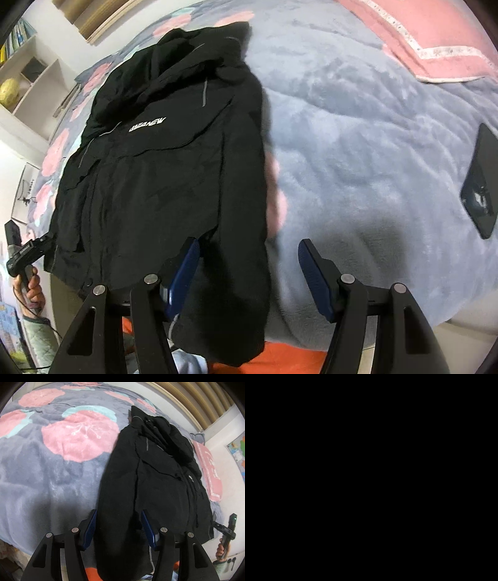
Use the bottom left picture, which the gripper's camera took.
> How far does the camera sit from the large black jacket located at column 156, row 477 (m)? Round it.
0.18 m, roughly.
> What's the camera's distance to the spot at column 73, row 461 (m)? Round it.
I'd say 0.13 m.
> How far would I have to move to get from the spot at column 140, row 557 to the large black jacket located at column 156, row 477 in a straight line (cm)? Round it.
Roughly 15 cm in a straight line.
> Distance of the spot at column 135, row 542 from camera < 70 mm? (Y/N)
N.
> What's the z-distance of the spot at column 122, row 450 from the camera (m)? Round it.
The depth is 0.17 m.
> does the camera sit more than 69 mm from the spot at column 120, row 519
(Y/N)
Y.
